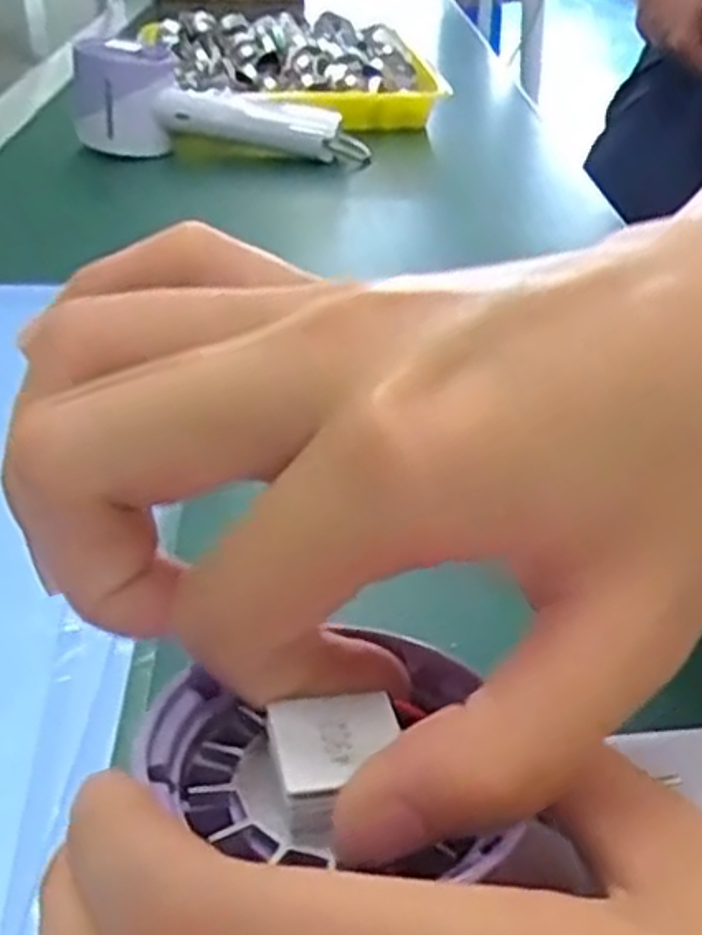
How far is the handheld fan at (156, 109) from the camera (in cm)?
67.5
